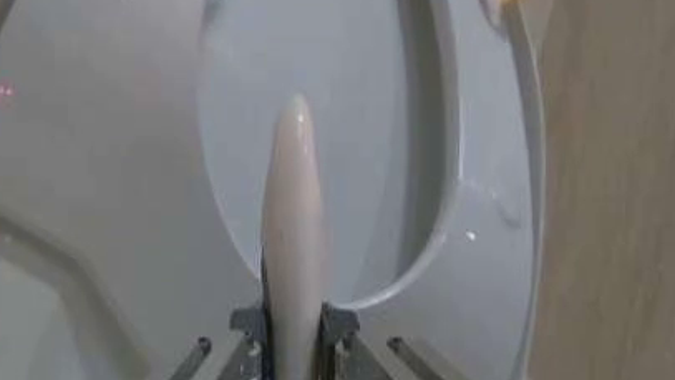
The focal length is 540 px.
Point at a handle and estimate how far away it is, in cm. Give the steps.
Location: (296, 233)
Endpoints: (262, 242), (325, 242)
Span in pixels = 325 - 262 = 63 px
True span ~ 2.3 cm
Distance from the camera = focal length * true span / span in pixels = 540 * 2.3 / 63 = 19.7 cm
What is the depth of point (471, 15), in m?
0.455
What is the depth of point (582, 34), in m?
0.857
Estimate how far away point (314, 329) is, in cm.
18.8
